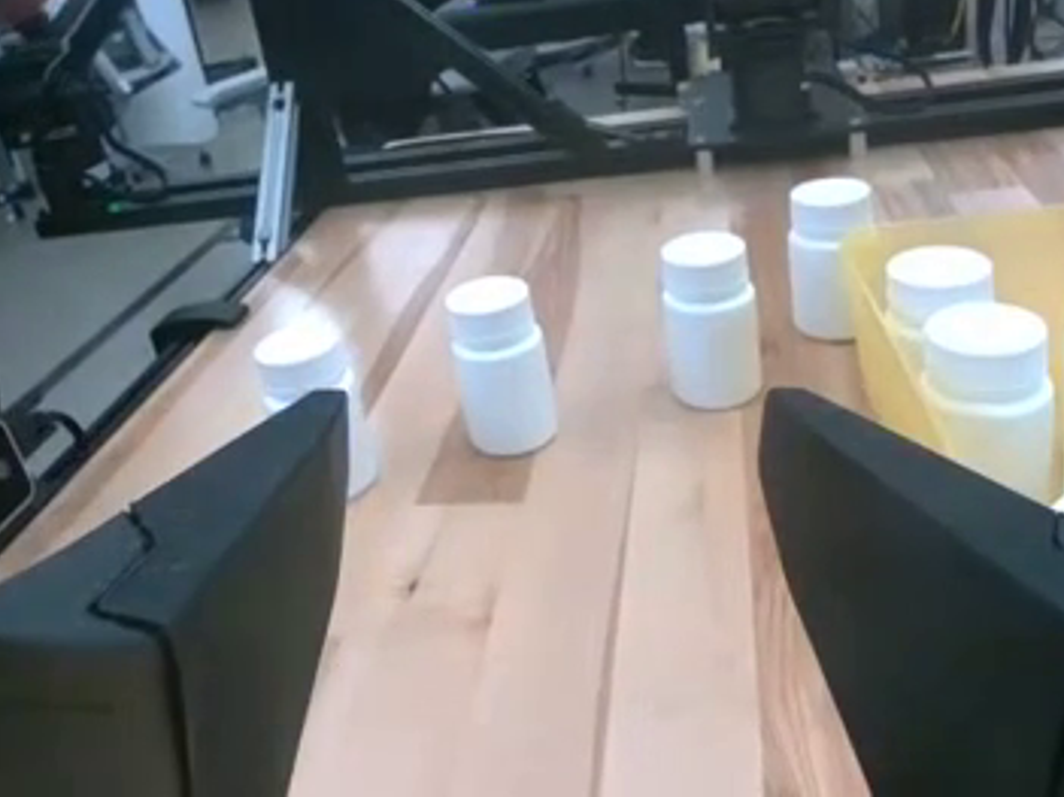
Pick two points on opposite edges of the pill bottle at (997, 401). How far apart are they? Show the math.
Actual size ~ 3.9 cm
Endpoints: (926, 401), (1053, 401)
Size in the image = 1053 - 926 = 127 px
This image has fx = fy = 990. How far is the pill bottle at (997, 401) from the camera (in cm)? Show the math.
Depth = focal length * actual size / size in the image = 990 * 3.9 / 127 = 30.4 cm
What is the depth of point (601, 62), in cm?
125.8
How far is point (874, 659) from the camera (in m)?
0.083
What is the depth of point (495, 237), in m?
0.680
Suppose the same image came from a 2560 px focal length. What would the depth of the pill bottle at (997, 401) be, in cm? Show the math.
Depth = focal length * actual size / size in the image = 2560 * 3.9 / 127 = 78.6 cm
